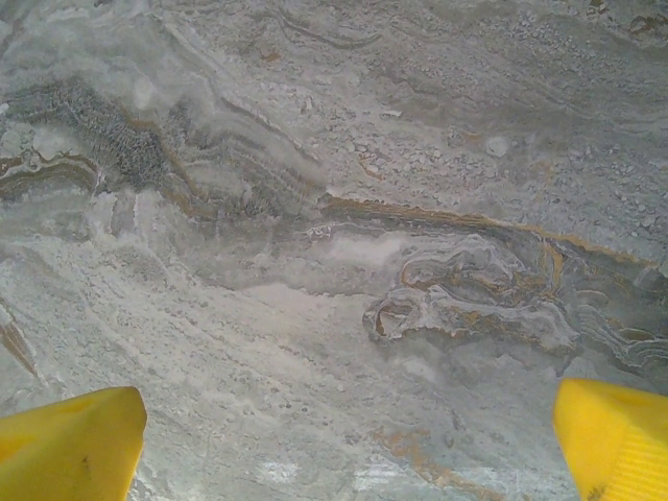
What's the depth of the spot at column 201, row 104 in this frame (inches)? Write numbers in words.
Eight inches.
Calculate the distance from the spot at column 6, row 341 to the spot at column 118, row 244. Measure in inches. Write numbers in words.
Three inches.
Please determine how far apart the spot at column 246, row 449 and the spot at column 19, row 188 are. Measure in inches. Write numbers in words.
Seven inches.
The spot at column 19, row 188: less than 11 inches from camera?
Yes.
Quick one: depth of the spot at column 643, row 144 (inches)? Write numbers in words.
Eight inches.
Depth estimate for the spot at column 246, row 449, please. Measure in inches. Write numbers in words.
Eight inches.
